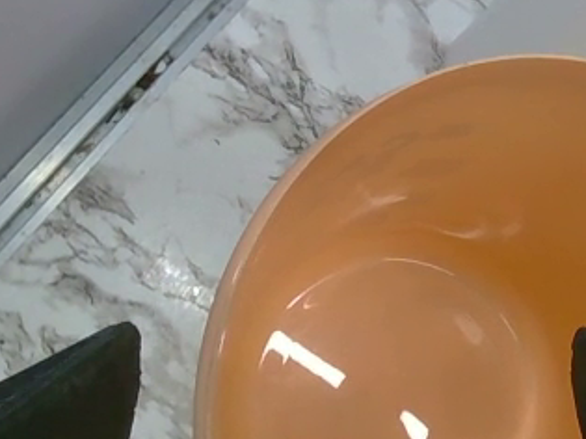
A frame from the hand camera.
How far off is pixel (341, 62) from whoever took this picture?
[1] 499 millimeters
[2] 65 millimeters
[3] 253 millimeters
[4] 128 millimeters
1
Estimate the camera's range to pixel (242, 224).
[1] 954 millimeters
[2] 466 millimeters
2
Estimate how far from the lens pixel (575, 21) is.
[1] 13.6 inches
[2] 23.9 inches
1
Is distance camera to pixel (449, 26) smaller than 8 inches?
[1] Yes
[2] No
2
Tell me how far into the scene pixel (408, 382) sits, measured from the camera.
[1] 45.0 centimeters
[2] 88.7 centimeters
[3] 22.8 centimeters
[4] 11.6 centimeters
1
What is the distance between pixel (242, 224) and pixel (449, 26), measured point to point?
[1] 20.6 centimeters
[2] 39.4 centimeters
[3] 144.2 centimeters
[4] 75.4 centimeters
1
